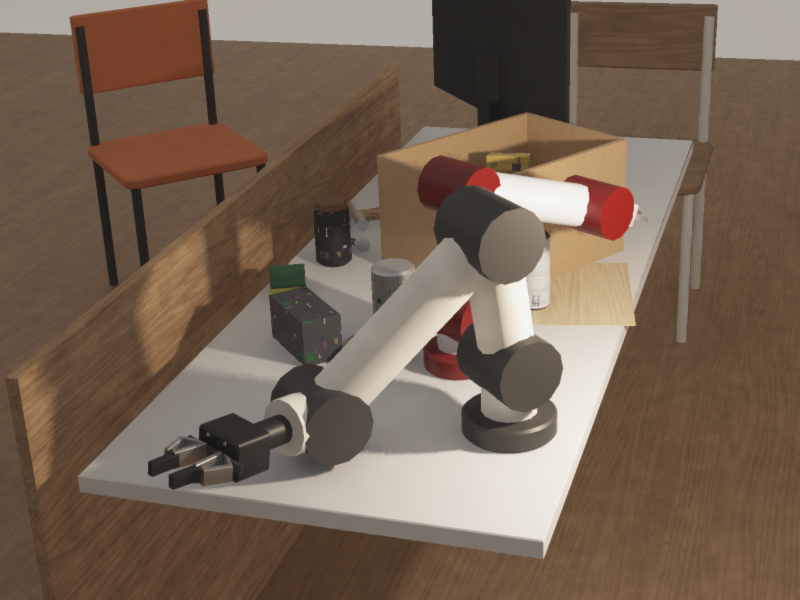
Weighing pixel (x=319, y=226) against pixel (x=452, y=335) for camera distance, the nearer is pixel (x=452, y=335).
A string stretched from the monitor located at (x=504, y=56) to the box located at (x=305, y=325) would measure 0.96m.
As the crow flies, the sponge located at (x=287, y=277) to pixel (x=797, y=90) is 4.19m.
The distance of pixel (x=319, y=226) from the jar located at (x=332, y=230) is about 0.03m.
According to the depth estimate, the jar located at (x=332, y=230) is 2.52m from the camera.
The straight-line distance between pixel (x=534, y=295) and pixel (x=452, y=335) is 0.28m.
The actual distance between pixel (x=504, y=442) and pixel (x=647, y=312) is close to 2.13m.
